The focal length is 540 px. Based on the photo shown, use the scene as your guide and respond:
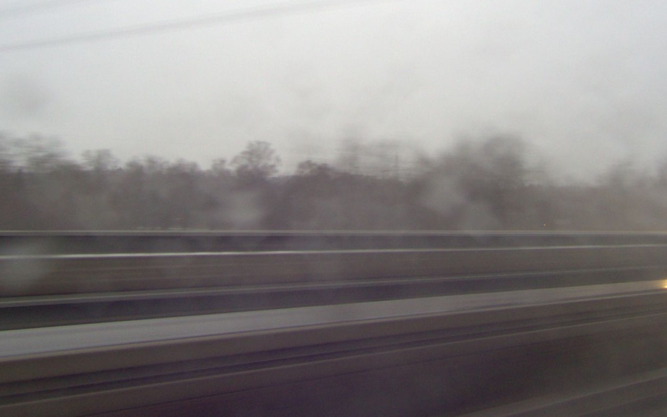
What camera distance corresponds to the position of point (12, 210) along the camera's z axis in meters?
3.55

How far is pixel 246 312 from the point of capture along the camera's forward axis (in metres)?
4.44

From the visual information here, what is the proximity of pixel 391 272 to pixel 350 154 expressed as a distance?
23794 millimetres

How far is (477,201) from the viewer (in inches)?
1246

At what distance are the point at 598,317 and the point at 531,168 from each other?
29653 mm

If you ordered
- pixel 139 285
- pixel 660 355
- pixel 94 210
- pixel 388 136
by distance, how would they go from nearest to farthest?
pixel 139 285, pixel 94 210, pixel 660 355, pixel 388 136

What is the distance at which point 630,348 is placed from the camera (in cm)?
544

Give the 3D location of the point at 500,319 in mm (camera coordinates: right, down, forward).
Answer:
(1256, 809, 4210)

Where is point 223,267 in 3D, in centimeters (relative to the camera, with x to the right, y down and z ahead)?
(-64, 33, 311)

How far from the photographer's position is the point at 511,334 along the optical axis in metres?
4.25

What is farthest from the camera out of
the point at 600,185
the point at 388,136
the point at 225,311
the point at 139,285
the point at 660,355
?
the point at 600,185

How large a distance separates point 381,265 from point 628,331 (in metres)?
3.61

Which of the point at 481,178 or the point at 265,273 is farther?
the point at 481,178

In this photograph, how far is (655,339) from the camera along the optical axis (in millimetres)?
5782

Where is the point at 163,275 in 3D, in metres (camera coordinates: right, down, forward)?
(-0.92, 0.35, 2.89)

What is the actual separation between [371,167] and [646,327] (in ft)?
71.3

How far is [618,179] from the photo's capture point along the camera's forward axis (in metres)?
38.1

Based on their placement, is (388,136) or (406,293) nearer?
(406,293)

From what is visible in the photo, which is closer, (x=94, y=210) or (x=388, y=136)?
(x=94, y=210)

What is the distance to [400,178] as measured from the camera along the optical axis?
27.1 metres

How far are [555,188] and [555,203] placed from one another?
1489 mm

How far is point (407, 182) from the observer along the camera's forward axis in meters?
27.2

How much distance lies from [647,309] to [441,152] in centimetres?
2860
